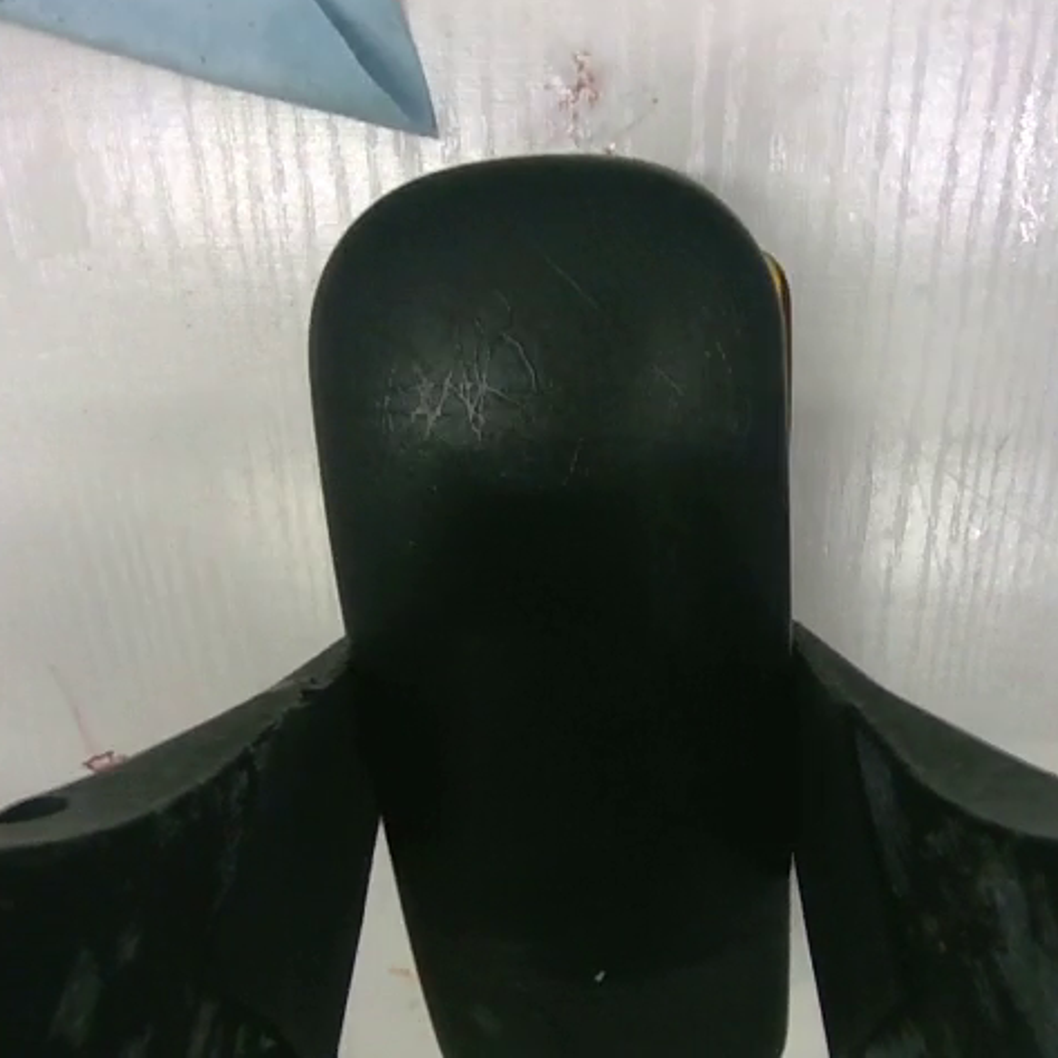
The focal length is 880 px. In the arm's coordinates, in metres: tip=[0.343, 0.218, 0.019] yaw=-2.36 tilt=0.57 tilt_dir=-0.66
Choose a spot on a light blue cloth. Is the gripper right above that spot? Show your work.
Light blue cloth: pixel (318, 45)
Spot straight below the gripper: (585, 641)
Error right in the image ≈ -0.034 m
Error up in the image ≈ 0.090 m
Image right, in the arm's axes = (cos(yaw), sin(yaw)) = (cos(-2.36), sin(-2.36)) = (-0.710, -0.704)
Image up, in the arm's axes = (-sin(yaw), cos(yaw)) = (0.704, -0.710)
Move = error right × image right + error up × image up = -0.034 × (-0.710, -0.704) + 0.090 × (0.704, -0.710) = (0.087, -0.040) m
Goal = tip + move = (0.343, 0.218) + (0.087, -0.040) = (0.430, 0.178) m
Length of the move = √(0.087² + (-0.040)²) = 0.096 m
Lined up (within 0.02 m)? 0.096 ≥ 0.02, so no
